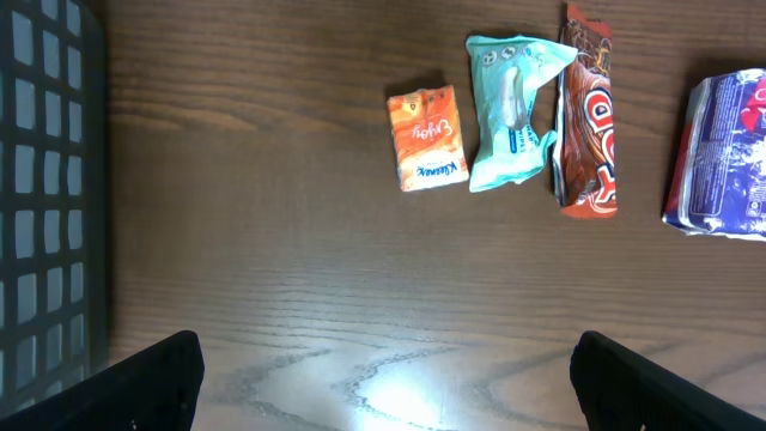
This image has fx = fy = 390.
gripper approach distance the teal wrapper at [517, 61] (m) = 0.23
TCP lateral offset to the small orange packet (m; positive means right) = 0.03
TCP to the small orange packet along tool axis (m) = 0.23
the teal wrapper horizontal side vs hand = right
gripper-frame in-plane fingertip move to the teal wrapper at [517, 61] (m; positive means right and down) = (0.10, -0.05)
